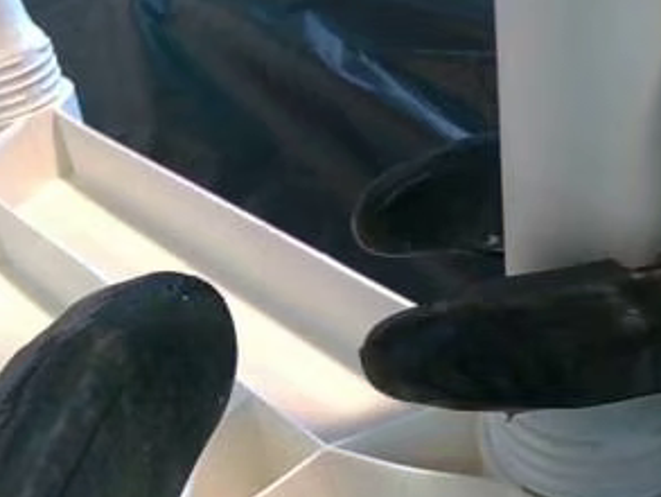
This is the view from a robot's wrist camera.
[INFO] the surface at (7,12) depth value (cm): 35.3
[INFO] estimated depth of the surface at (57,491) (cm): 6.6
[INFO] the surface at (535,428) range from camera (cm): 17.7
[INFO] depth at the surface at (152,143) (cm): 38.1
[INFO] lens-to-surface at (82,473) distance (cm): 6.9
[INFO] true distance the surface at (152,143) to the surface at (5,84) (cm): 5.9
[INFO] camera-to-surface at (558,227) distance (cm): 15.5
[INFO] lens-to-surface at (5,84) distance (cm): 35.4
